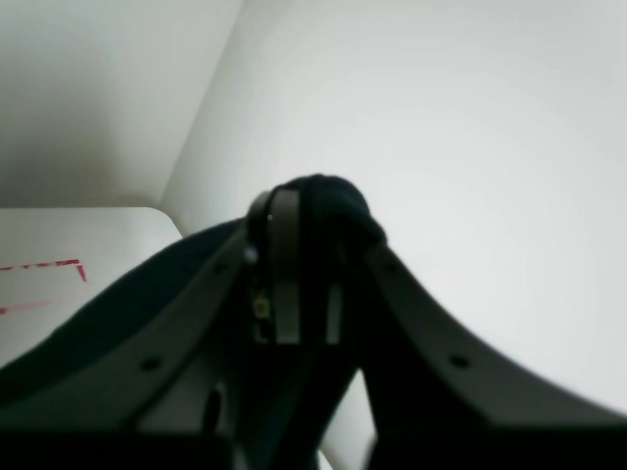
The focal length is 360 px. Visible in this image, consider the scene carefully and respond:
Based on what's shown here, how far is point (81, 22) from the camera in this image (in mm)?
606

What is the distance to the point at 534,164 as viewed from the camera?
1.561 ft

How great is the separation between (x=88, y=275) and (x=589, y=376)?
0.76m

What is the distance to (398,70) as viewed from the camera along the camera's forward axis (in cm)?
58.0

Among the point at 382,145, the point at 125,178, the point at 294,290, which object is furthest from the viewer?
the point at 125,178

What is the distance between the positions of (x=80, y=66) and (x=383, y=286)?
79.1cm

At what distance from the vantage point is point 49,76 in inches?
24.72

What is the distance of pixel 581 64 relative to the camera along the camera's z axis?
0.44 meters

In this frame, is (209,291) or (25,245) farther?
(25,245)

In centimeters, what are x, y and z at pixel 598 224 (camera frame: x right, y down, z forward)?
(34.6, -1.2, 43.9)

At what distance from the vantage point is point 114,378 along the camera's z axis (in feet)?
0.18

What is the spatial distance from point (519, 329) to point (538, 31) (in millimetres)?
395

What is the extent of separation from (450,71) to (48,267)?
71.1 cm

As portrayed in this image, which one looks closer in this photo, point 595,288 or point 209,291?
point 209,291

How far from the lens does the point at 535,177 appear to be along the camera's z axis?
18.71 inches

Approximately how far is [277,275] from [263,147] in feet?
2.28

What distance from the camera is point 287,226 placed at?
0.10 meters

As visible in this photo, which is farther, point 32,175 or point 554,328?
point 32,175

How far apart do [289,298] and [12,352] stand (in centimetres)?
55.7

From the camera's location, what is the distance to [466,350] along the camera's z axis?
0.202 ft

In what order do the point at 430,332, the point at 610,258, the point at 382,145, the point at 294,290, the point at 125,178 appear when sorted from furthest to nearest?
the point at 125,178, the point at 382,145, the point at 610,258, the point at 294,290, the point at 430,332

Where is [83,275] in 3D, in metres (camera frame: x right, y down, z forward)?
(-0.398, 0.071, 0.610)

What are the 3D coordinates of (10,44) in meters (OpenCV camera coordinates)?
(-0.496, -0.311, 0.566)
